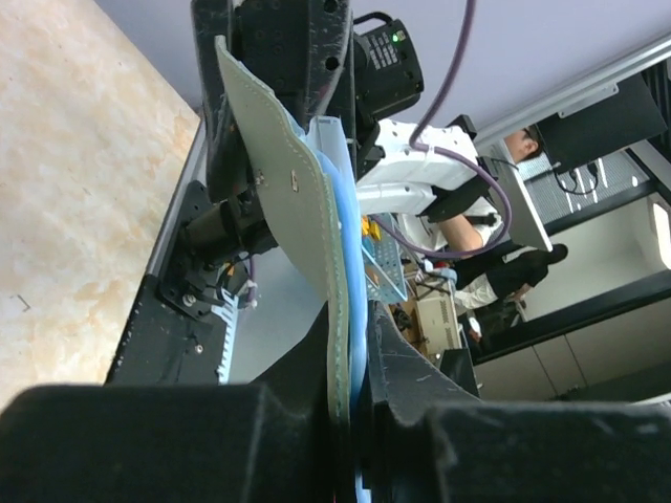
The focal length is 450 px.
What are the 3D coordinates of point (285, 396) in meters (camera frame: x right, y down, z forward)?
(-0.008, 0.025, 0.077)

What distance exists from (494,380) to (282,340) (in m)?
4.156

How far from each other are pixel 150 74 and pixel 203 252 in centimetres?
28.6

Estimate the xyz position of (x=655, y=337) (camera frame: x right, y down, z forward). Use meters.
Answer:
(2.927, 0.791, 3.973)

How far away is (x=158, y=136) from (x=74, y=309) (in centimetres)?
28.1

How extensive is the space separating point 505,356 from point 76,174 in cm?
428.6

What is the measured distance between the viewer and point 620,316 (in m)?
3.921

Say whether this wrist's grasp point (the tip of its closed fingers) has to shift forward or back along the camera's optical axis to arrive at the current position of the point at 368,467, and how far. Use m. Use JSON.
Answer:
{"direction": "back", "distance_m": 0.065}

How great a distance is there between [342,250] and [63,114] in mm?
469

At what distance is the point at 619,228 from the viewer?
449.2 centimetres

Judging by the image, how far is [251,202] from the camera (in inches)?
18.38

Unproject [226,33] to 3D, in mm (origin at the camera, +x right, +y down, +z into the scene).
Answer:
(-56, -113, 235)

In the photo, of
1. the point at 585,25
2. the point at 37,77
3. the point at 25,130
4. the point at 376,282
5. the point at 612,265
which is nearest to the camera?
the point at 25,130

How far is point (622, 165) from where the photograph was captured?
4396 mm

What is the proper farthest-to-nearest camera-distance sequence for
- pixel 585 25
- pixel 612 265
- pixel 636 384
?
pixel 612 265
pixel 636 384
pixel 585 25

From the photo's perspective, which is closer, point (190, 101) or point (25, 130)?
point (25, 130)

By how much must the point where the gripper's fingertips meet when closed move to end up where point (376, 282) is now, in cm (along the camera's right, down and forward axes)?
(7.7, 4.3, 76.1)

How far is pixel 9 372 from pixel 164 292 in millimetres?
161

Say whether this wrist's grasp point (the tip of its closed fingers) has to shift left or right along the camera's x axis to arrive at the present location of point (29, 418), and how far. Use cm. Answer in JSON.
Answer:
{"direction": "left", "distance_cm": 2.9}

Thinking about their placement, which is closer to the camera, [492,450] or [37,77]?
[492,450]

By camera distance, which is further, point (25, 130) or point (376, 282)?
point (376, 282)

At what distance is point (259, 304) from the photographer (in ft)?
2.047

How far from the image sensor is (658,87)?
13.182 ft

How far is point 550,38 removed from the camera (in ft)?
2.250

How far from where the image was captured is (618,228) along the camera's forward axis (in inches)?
176.86

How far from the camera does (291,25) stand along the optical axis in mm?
244

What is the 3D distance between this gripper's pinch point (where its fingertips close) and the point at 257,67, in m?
0.164
